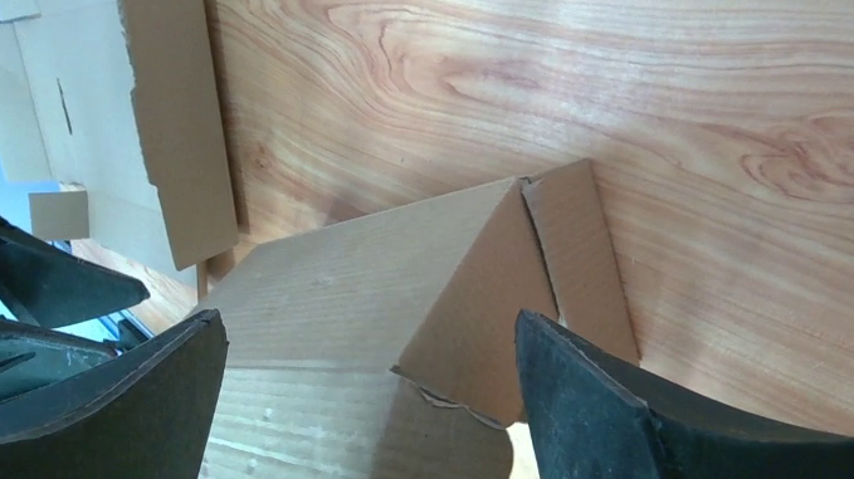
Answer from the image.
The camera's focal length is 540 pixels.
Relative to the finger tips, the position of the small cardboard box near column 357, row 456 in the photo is lower.
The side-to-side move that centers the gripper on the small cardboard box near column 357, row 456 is 0.003 m to the right.
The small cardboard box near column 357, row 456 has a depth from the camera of 0.131 m.
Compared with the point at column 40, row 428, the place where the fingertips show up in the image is higher.
